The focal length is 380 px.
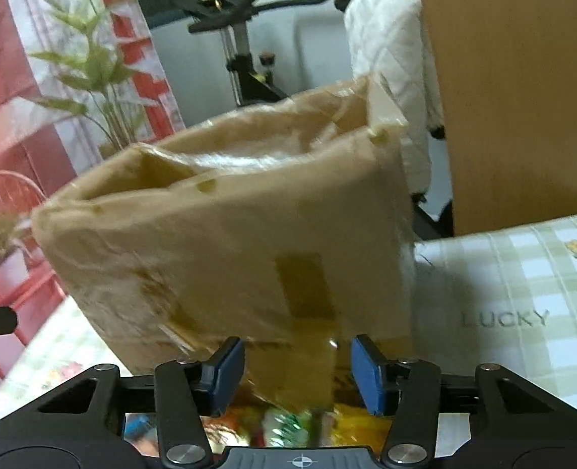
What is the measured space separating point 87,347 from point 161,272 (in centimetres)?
35.4

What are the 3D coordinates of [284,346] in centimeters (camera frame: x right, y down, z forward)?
(-0.3, 7.9, 26.0)

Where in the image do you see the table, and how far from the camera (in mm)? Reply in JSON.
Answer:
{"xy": [567, 307], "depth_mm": 305}

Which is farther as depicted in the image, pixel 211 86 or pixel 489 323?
pixel 211 86

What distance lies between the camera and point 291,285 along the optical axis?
0.228 metres

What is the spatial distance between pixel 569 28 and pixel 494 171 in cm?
27.5

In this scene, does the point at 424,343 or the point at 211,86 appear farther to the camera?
the point at 211,86

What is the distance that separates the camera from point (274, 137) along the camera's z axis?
1.272 ft

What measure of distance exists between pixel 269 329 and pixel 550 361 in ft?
0.834

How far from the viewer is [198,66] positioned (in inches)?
61.56

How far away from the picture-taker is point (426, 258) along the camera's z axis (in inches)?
17.59

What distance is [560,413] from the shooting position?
0.056 metres

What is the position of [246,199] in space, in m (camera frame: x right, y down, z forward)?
(-0.022, -0.018, 0.194)

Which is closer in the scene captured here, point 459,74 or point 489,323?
point 489,323

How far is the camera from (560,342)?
10.89 inches

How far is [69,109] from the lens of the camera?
36.24 inches

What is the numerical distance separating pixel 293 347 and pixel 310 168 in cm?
12.4

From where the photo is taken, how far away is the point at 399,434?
6.0cm
